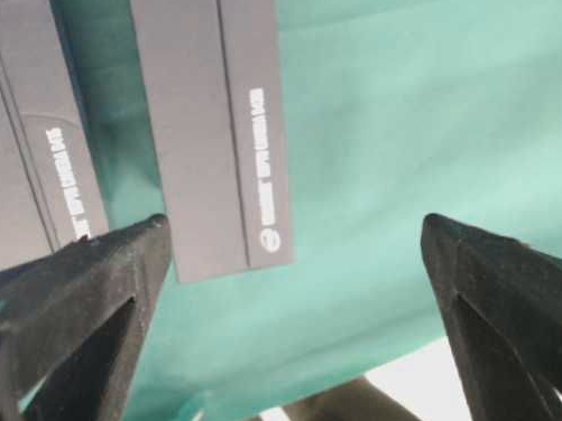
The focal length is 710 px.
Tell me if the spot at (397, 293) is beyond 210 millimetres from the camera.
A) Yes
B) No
A
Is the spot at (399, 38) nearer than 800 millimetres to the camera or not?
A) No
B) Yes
B
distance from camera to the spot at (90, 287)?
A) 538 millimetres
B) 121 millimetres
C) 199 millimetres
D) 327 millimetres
B
